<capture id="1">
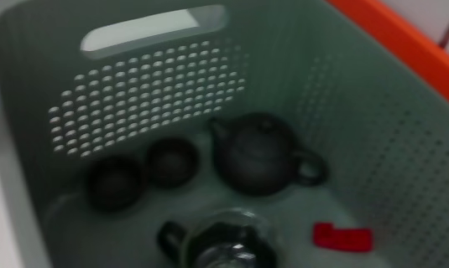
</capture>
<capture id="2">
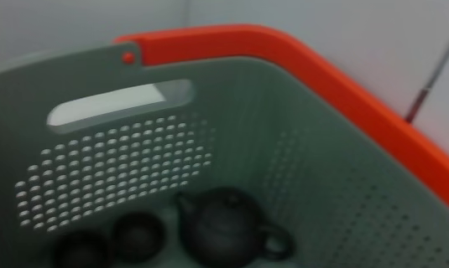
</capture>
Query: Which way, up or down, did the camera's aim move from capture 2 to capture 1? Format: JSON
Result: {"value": "down"}
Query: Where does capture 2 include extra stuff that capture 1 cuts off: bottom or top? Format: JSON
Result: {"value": "top"}
